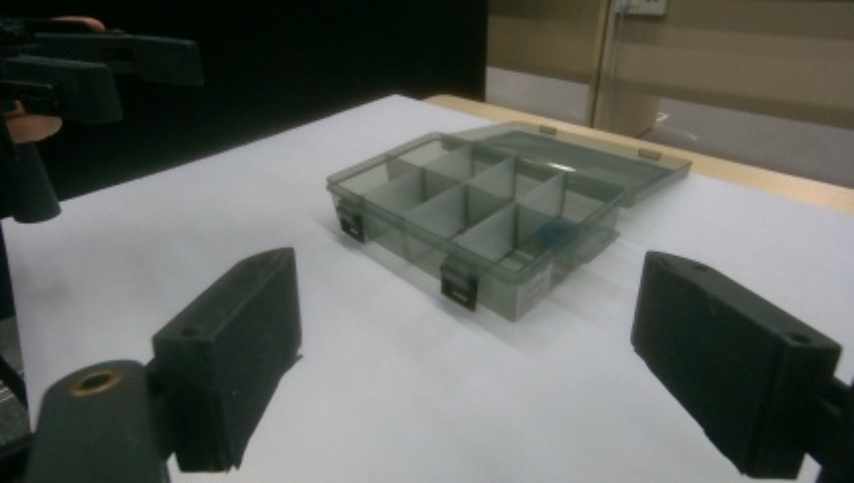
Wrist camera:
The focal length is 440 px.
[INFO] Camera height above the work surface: 7.7in.
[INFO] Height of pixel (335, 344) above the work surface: 0.0in.
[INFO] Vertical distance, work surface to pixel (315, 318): 0.0in.
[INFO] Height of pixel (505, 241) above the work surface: 0.6in.
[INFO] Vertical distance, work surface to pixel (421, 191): 0.8in.
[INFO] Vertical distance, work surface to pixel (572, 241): 1.5in.
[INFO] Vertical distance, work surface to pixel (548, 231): 1.1in.
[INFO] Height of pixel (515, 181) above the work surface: 0.7in.
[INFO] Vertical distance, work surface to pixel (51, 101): 6.0in.
